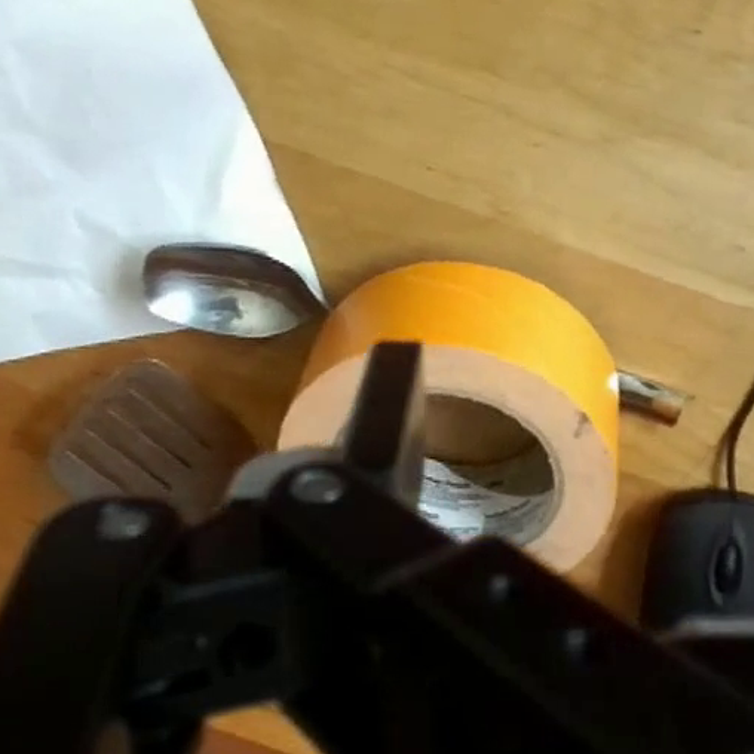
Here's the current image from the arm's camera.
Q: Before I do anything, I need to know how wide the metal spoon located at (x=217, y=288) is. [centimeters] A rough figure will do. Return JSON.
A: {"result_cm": 4}
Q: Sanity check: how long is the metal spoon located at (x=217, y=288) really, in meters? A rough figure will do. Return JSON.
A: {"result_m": 0.06}
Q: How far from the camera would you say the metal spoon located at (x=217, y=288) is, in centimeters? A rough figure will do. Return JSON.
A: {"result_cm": 40}
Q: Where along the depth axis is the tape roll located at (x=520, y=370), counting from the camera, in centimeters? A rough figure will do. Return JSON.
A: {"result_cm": 34}
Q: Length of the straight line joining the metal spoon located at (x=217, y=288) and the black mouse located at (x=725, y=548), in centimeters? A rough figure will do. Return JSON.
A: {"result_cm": 21}
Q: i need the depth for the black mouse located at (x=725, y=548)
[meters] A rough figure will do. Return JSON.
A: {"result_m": 0.41}
